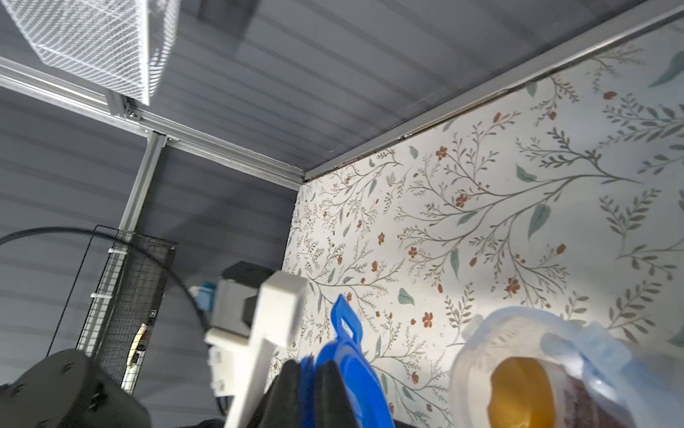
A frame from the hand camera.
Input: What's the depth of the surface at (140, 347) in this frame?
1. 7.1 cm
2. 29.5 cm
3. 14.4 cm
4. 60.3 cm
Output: 4.
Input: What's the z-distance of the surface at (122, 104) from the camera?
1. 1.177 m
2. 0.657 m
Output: 2.
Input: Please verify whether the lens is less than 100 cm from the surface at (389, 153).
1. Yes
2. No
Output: 1.
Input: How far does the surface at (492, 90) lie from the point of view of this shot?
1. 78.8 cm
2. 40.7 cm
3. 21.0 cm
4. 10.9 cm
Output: 2.
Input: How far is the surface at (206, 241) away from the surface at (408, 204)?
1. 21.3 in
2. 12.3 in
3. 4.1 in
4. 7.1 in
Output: 1.
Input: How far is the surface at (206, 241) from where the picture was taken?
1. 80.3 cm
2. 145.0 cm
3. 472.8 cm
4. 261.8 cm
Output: 1.
